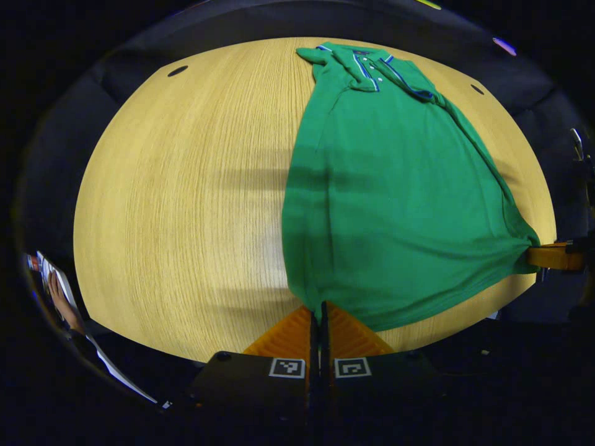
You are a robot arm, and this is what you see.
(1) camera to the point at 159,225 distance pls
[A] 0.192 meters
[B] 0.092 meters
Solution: A
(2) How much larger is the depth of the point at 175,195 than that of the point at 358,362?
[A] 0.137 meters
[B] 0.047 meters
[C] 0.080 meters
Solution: A
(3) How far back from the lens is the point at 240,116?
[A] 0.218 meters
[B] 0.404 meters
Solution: A
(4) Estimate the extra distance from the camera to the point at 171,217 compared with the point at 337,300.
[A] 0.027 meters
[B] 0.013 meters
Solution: A
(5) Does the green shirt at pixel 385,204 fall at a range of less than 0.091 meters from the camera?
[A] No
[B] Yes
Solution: A
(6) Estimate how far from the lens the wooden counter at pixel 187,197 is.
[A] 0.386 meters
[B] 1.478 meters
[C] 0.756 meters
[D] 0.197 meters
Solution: D
